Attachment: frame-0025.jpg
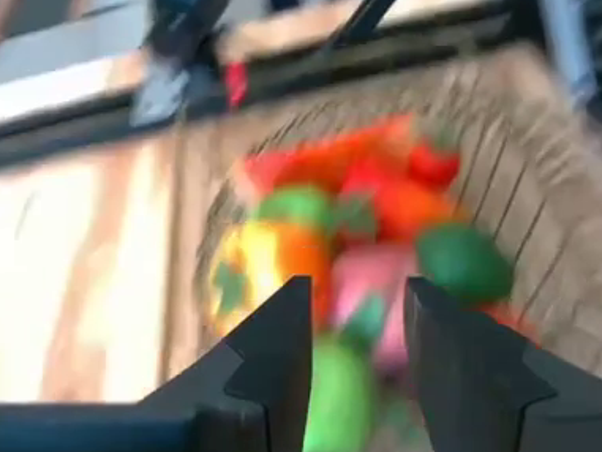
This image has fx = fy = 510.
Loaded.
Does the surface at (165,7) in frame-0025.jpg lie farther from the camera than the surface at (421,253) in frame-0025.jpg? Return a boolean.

true

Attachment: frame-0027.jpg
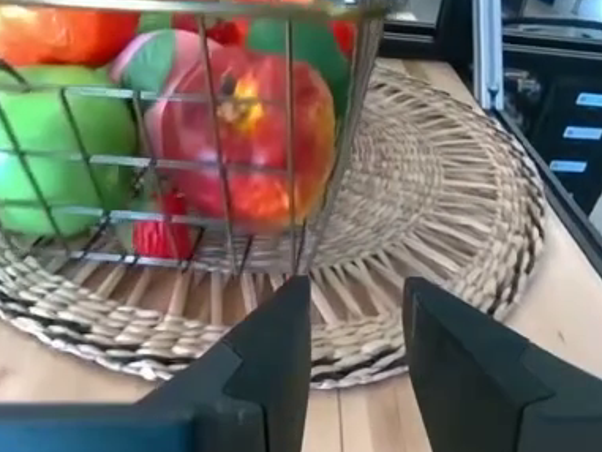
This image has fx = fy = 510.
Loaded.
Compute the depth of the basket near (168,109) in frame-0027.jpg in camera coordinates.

The basket near (168,109) in frame-0027.jpg sits about 20.3 centimetres away.

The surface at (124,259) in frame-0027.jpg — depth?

About 24.3 centimetres from the camera.

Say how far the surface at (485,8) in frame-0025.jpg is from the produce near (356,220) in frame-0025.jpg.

The distance is about 36.3 centimetres.

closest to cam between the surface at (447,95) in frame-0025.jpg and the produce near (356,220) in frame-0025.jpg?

Pretty sure it's the produce near (356,220) in frame-0025.jpg.

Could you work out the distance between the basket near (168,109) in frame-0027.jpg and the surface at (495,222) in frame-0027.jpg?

They're about 19.3 centimetres apart.

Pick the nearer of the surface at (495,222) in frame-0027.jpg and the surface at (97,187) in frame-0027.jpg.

The surface at (97,187) in frame-0027.jpg, it seems.

